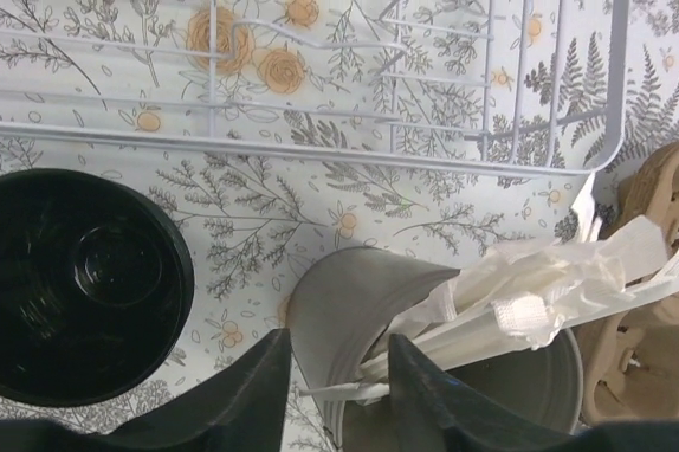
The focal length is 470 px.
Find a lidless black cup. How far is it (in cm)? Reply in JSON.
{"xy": [84, 269], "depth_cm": 25.4}
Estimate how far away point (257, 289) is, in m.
0.310
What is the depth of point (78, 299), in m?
0.247
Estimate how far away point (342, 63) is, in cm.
30.2
